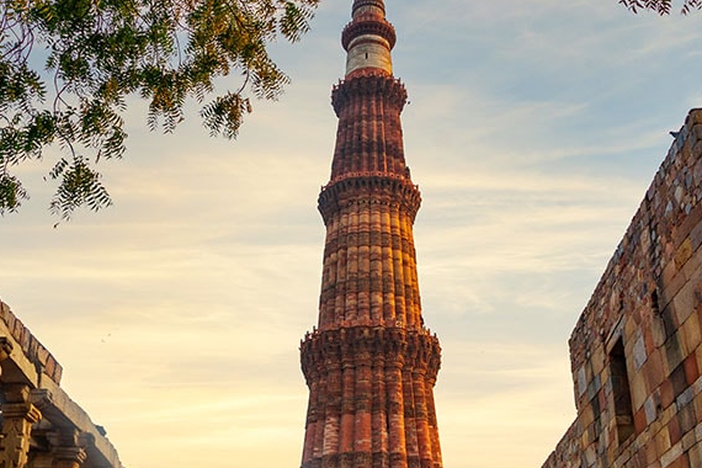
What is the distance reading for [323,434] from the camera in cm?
2685

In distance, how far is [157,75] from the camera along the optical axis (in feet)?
22.0

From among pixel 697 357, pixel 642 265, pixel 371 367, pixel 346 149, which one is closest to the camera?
pixel 697 357

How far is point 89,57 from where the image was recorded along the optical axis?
258 inches

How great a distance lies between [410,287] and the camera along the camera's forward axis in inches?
1165

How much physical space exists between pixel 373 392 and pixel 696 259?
21321mm

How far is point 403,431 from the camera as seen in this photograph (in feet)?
86.4

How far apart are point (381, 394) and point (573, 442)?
54.3 feet

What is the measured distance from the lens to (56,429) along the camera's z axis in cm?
1096

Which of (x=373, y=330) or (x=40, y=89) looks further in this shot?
(x=373, y=330)

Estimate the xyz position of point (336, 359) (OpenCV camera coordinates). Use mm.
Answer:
(-502, 4365, 27789)

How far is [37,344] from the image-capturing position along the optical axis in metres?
9.98

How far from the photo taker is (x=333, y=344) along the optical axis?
27935mm

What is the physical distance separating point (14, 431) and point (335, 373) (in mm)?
18862

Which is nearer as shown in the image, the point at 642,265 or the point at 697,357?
the point at 697,357

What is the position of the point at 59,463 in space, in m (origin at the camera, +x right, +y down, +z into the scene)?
(-4.20, 3.31, 11.17)

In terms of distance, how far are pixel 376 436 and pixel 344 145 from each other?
12.3 m

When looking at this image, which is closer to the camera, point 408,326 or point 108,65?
point 108,65

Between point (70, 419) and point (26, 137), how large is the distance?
221 inches

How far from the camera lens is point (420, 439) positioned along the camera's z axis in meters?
26.8

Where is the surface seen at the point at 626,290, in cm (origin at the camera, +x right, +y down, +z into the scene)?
(266, 55, 794)

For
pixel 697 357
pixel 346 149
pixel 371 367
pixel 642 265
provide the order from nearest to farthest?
pixel 697 357
pixel 642 265
pixel 371 367
pixel 346 149

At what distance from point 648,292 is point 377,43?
1172 inches
